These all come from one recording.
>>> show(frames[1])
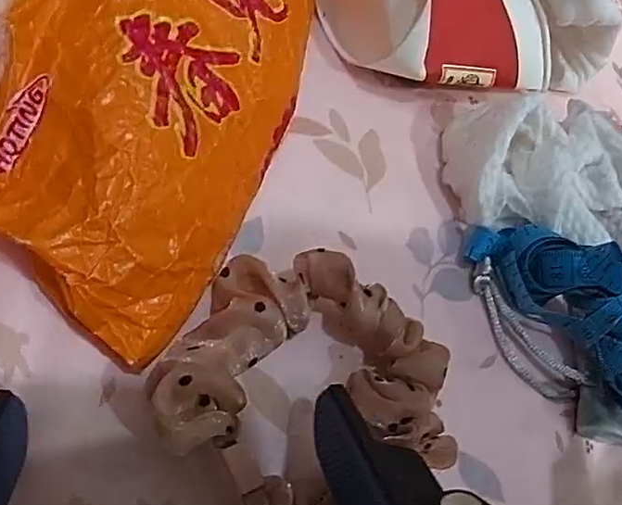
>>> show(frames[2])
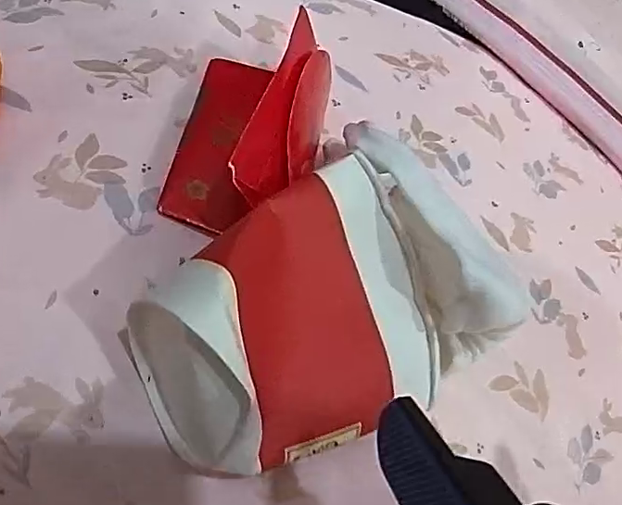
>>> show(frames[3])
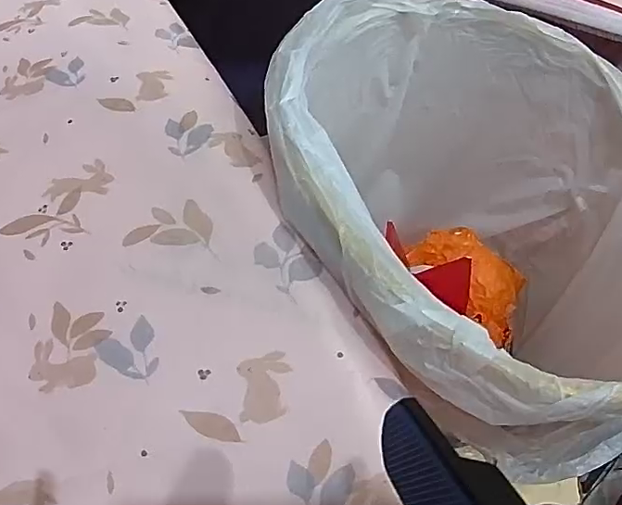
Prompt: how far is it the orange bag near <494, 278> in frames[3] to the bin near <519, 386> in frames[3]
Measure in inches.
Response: 8.1

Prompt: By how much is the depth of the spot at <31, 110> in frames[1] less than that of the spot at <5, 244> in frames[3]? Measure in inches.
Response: 3.4

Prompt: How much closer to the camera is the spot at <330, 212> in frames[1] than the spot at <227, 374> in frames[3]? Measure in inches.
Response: 1.0

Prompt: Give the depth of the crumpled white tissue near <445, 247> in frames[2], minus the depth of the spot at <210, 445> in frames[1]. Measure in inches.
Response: 1.7

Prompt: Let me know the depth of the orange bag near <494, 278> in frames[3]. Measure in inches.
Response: 14.9

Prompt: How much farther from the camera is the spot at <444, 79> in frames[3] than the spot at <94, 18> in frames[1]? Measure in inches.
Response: 9.2

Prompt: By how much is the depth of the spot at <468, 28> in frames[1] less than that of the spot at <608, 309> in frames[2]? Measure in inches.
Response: 3.6

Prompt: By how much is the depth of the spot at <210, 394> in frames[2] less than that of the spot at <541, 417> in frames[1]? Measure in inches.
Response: 0.9

